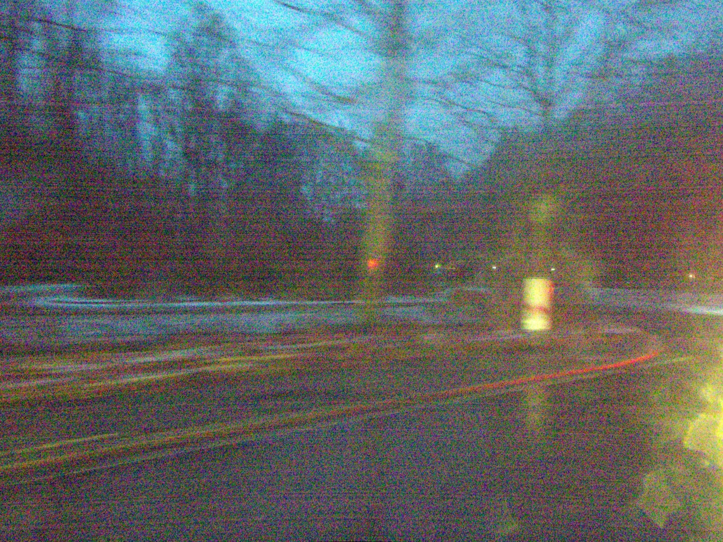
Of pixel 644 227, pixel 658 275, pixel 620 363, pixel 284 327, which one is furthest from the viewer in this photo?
pixel 658 275

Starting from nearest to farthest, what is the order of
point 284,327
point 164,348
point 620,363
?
point 164,348 < point 620,363 < point 284,327

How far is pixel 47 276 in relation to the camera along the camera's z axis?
661 centimetres

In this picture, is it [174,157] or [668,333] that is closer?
[174,157]

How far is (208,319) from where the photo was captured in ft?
27.1

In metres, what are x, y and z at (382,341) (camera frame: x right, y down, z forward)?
(0.36, 1.15, 7.54)

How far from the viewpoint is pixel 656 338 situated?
10.3m

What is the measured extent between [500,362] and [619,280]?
51.8 metres

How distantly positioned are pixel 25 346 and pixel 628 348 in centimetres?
1005

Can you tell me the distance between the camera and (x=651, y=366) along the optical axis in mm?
7279

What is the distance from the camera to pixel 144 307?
296 inches

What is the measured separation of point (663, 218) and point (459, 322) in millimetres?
44438

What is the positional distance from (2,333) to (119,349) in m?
2.33

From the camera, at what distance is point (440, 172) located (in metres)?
10.3

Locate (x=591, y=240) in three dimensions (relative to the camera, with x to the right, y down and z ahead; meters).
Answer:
(6.25, -0.80, 12.13)

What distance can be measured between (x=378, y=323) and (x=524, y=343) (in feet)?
9.38

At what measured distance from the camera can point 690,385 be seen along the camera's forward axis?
6.13 meters

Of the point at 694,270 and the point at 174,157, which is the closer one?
the point at 174,157

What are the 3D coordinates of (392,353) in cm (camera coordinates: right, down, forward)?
(50, 126, 708)

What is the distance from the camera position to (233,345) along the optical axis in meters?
6.66

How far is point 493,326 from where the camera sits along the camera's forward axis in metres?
9.60

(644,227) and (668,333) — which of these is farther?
(644,227)

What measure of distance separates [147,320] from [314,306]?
2811 millimetres
